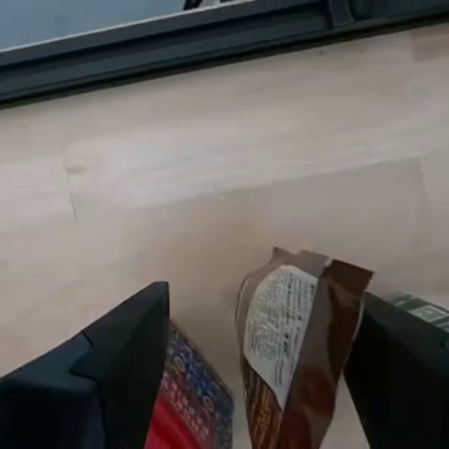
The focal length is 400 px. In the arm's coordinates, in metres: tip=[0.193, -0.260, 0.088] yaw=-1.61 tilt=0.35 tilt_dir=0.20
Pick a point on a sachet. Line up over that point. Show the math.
Sachet: at (297, 337)
Where the gripper would land: (248, 260)
Error right in the image ≈ 0.011 m
Error up in the image ≈ -0.010 m
Image right, in the arm's axes = (cos(yaw), sin(yaw)) = (cos(-1.61), sin(-1.61)) = (-0.039, -0.999)
Image up, in the arm's axes = (-sin(yaw), cos(yaw)) = (0.999, -0.039)
Move = error right × image right + error up × image up = 0.011 × (-0.039, -0.999) + (-0.010) × (0.999, -0.039) = (-0.010, -0.011) m
New position = tip + move = (0.193, -0.260) + (-0.010, -0.011) = (0.183, -0.271) m
Distance to move = √((-0.010)² + (-0.011)²) = 0.015 m
Already lined up (within 0.02 m)? 0.015 < 0.02, so yes
